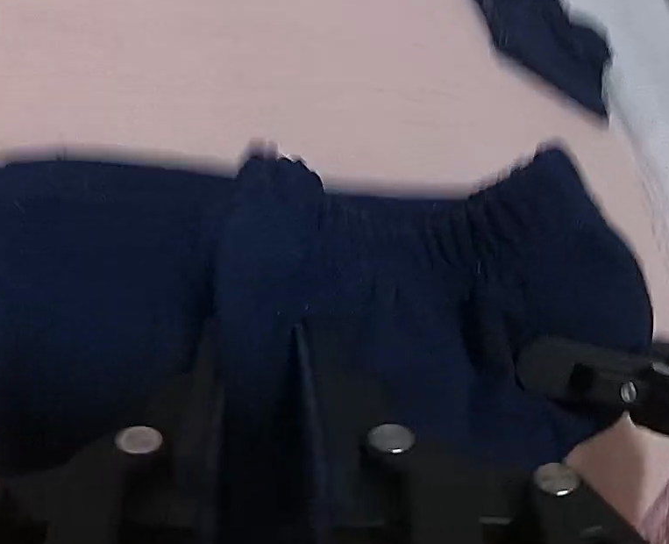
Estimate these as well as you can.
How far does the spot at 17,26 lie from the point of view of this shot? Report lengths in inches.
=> I'd say 5.4 in.
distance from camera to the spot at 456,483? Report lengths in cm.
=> It's 7.4 cm away.
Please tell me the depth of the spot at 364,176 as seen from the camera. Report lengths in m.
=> Looks like 0.216 m.
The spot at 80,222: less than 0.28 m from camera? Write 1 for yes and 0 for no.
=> 1
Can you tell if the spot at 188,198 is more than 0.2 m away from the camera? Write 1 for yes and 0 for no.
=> 0
